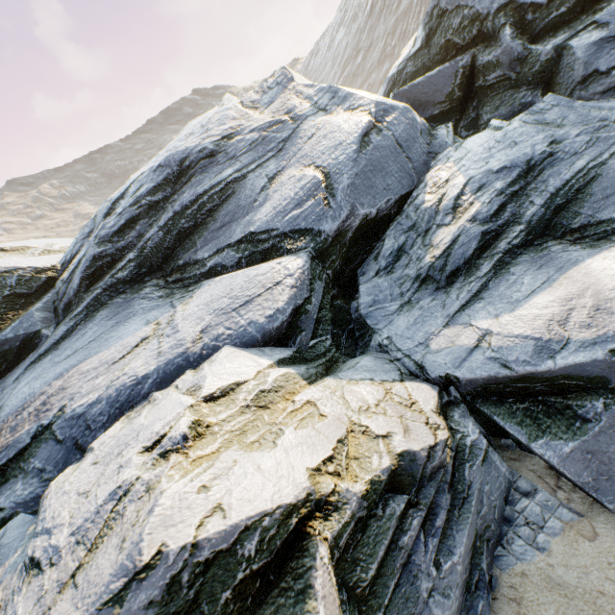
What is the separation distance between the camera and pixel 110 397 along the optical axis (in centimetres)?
557

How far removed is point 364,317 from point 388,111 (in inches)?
220

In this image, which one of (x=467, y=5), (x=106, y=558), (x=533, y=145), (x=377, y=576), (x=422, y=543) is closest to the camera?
(x=106, y=558)

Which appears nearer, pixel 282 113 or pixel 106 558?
pixel 106 558

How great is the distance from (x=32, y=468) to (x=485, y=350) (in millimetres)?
7930

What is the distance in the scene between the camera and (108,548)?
2604mm

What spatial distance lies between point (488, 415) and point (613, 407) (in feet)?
4.36

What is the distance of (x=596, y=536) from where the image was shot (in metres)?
3.73

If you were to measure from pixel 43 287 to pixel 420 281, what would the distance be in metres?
14.4

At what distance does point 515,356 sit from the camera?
4117 mm

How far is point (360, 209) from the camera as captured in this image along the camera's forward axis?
263 inches

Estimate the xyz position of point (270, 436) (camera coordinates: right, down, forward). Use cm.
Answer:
(-41, 143, 340)

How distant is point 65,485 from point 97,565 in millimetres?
1789

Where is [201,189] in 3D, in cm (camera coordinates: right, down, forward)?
(-322, -357, 933)

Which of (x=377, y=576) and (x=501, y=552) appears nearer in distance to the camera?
(x=377, y=576)

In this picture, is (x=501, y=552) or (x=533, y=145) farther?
(x=533, y=145)

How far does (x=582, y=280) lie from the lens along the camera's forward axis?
13.9ft

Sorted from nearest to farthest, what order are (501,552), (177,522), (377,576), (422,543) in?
1. (177,522)
2. (377,576)
3. (422,543)
4. (501,552)

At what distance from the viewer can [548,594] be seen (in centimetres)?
354

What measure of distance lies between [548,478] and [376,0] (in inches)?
3906

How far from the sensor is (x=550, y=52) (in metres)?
8.01

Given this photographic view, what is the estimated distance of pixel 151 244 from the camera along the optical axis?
9.34 metres

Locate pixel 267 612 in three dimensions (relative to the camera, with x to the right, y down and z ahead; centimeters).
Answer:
(-31, 240, 242)
